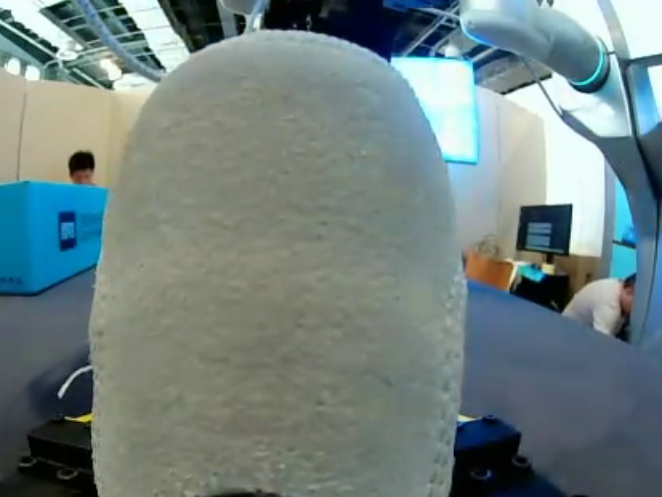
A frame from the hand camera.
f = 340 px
Pixel (92, 55) is farther from the camera than pixel (505, 327) by 141.8in.
Between pixel (167, 404) and pixel (39, 393), the object deeper in the scene is pixel (39, 393).
The straight-line distance between pixel (92, 55) and pixel (66, 177) is 152.6in.
The distance between the lens and pixel (66, 177) is 75.5in.
Of pixel (483, 315) and pixel (191, 329), the one with the larger depth is pixel (483, 315).
